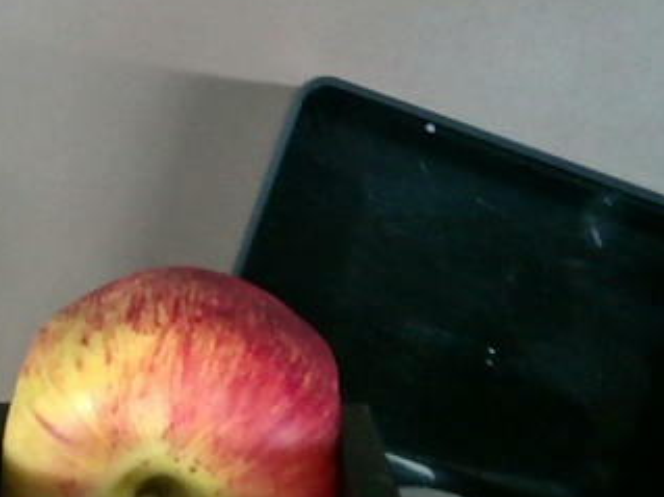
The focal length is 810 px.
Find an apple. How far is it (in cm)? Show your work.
Location: (169, 466)
Opposite edges: (5, 460), (336, 460)
Span in pixels = 336 − 5 = 331 px
True span ≈ 5.7 cm
Distance = focal length × true span / span in pixels = 810 × 5.7 / 331 = 13.9 cm
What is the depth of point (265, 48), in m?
0.450
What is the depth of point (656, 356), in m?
0.480
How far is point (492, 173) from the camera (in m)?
0.462
